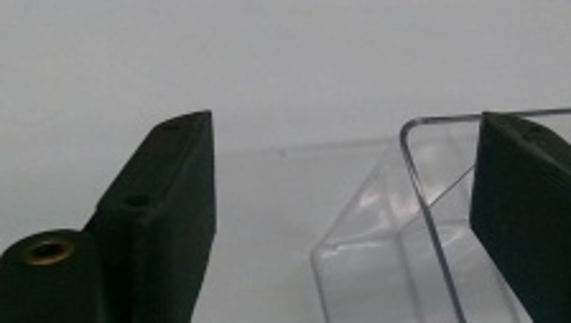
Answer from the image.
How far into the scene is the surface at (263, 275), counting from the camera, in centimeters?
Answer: 22.8 cm
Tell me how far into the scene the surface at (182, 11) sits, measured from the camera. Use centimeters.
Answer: 28.1 cm
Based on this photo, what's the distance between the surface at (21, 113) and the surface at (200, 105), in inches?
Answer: 3.0 in
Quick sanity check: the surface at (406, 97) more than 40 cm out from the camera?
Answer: No
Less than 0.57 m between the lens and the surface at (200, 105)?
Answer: Yes
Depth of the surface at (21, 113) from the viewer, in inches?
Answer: 9.5 in
